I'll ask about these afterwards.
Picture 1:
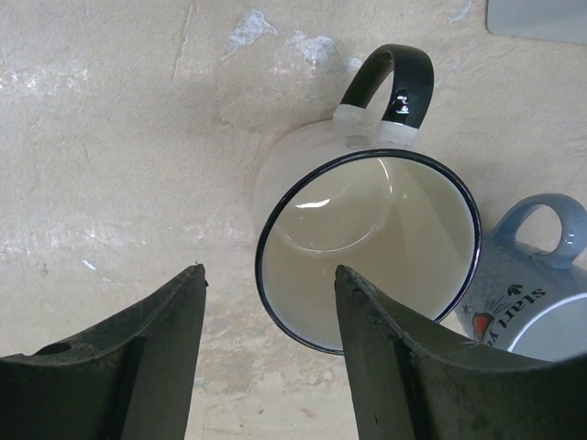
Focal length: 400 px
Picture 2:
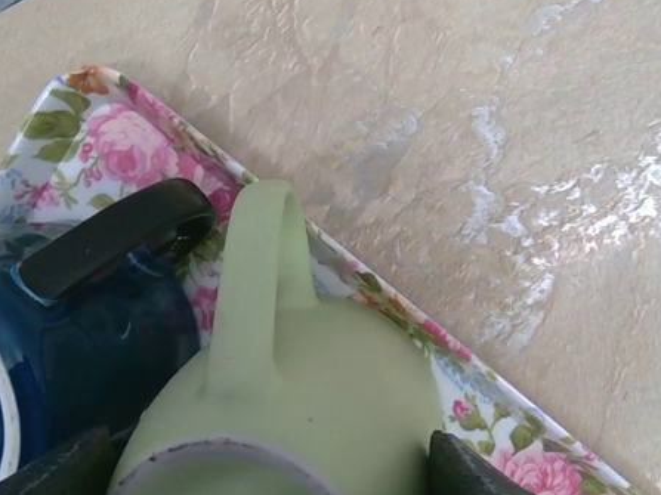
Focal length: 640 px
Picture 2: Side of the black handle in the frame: left.
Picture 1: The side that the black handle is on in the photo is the right.
